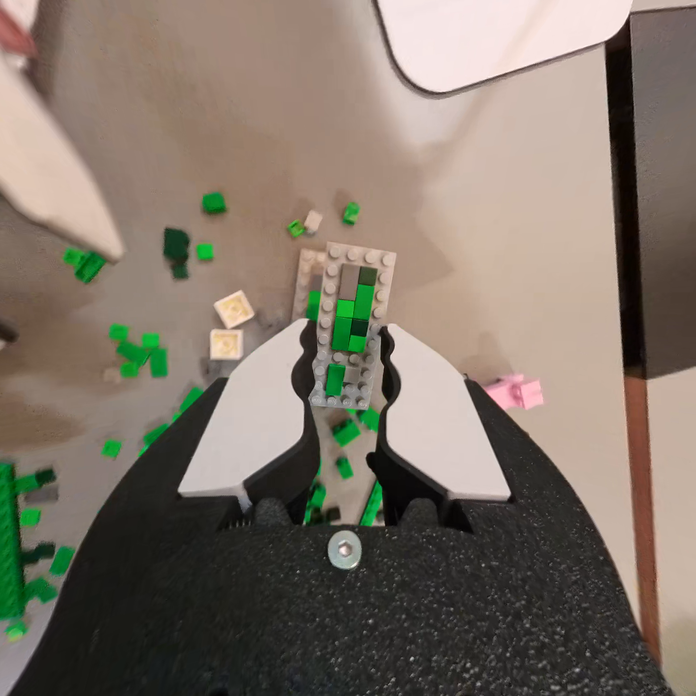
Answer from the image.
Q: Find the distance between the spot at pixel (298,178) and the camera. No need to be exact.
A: 0.17 meters
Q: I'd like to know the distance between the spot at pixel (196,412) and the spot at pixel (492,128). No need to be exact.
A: 0.24 meters
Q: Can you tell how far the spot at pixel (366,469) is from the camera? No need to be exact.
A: 0.21 meters
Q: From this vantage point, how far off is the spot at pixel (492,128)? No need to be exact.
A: 0.19 meters
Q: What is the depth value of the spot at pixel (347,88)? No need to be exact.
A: 0.17 meters
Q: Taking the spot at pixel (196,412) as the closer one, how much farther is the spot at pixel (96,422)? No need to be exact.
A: 0.09 meters
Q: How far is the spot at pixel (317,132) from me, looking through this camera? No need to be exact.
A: 0.17 meters
